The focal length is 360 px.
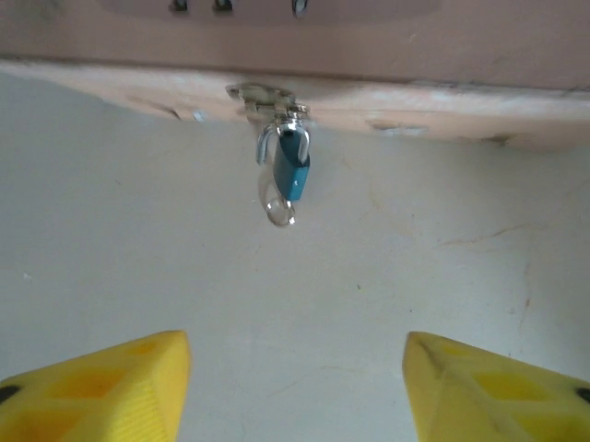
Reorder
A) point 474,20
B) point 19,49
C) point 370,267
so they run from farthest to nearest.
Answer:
point 370,267
point 19,49
point 474,20

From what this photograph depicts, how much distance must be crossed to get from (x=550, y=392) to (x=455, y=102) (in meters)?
0.073

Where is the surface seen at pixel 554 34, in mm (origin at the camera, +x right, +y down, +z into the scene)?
(62, -44, 85)

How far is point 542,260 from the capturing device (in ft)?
0.532

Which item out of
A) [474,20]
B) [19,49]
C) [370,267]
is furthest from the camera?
[370,267]

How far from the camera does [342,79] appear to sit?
0.100 meters

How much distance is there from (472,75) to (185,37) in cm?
8.4

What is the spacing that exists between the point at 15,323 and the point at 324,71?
0.918 ft

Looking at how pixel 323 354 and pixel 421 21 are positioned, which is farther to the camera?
pixel 323 354

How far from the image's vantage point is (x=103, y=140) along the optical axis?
223mm

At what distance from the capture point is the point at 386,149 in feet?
0.584

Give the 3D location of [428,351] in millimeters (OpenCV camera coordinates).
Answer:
(30, 29, 79)

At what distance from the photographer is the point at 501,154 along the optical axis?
164mm

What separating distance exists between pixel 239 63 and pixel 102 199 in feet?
0.530

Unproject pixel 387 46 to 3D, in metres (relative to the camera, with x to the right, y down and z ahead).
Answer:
(0.025, -0.046, 0.095)

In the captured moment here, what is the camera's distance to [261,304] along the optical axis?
20.1 cm

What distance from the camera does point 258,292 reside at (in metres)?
0.201

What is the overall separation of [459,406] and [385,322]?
120mm

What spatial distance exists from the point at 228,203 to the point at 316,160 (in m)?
0.055

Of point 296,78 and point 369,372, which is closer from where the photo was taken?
point 296,78

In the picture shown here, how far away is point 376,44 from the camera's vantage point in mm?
96

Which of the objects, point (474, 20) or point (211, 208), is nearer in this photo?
point (474, 20)

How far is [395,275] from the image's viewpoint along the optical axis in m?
0.180
